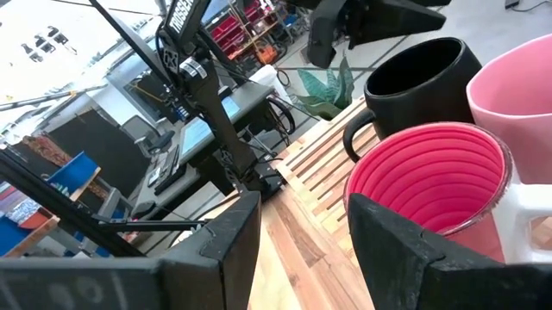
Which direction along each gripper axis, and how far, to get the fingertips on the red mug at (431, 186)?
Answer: Right 93 mm / down 28 mm / forward 73 mm
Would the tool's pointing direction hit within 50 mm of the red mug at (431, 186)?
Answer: No
